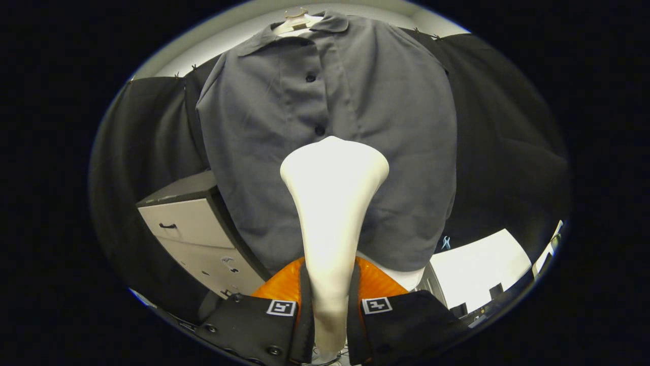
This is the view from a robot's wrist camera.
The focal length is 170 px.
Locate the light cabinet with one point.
x=193, y=229

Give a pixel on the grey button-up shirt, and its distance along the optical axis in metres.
x=385, y=127, 0.212 m

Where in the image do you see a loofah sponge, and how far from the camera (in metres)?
loofah sponge not found

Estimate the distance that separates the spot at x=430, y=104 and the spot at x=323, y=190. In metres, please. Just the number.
0.225

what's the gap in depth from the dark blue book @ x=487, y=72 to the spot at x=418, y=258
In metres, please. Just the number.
dark blue book not found

